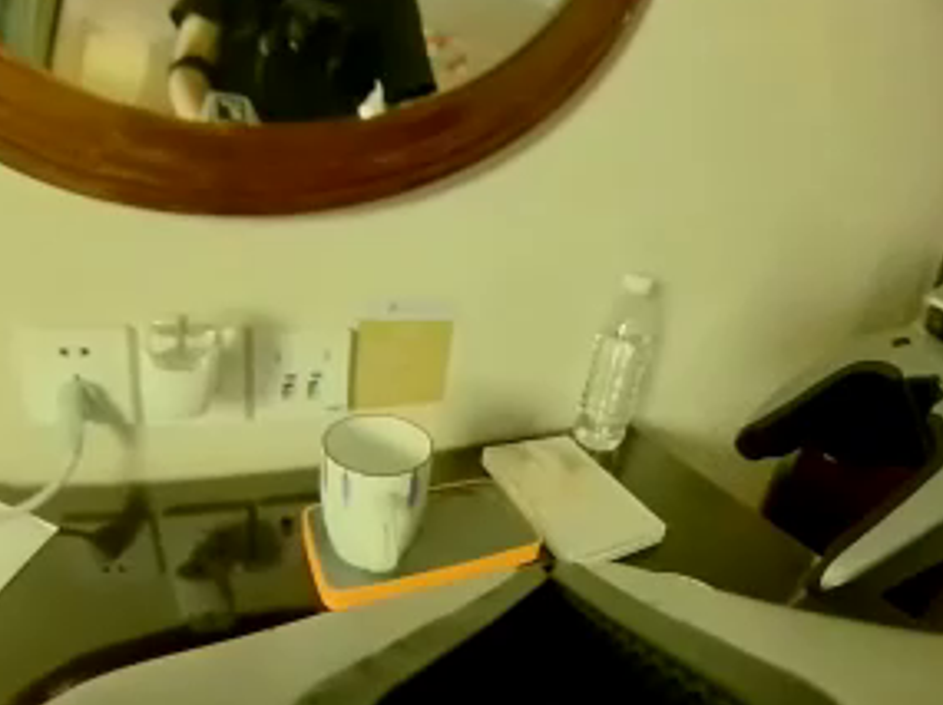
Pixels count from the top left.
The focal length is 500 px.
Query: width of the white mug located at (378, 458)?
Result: 6.8 centimeters
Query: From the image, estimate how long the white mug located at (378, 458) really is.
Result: 11.2 centimeters
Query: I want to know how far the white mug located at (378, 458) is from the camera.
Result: 36.2 centimeters
